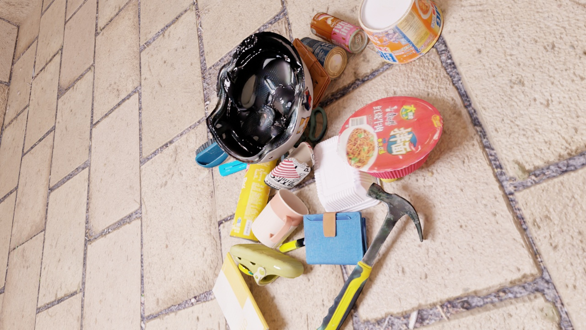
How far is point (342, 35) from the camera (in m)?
0.947
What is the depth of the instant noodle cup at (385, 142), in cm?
78.4
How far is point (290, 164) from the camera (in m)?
0.883
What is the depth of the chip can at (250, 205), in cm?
99.4
